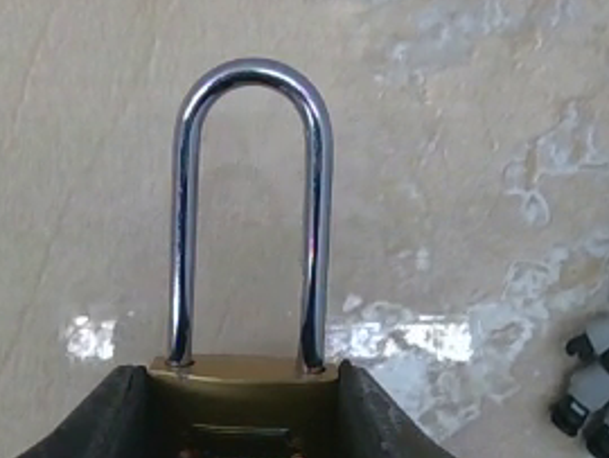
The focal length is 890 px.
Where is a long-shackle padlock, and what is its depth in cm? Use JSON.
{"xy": [242, 423], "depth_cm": 13.8}
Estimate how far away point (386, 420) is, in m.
0.12
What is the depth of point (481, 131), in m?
0.19
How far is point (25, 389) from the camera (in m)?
0.18
